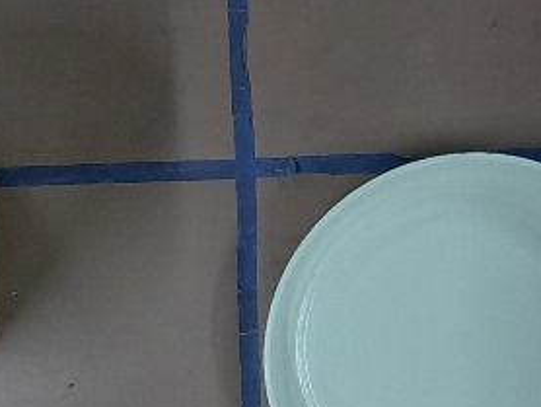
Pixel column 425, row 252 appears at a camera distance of 0.449 m.
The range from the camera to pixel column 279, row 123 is 0.450 m.
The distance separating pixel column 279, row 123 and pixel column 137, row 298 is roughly 0.115 m.
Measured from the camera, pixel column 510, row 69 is 0.450 m away.
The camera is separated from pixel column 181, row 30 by 0.444 m.
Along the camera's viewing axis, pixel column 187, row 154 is 0.451 m out.
